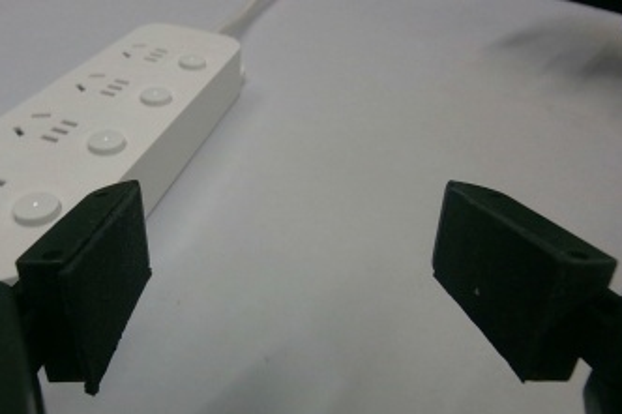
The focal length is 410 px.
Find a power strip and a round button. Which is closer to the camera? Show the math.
Power strip: at (117, 124), depth ≈ 17.5 cm
Round button: at (38, 208), depth ≈ 13.3 cm
Compare the depths: 13.3 < 17.5
Answer: round button
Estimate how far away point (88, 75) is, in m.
0.20
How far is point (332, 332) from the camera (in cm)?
14.7
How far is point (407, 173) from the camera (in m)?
0.22
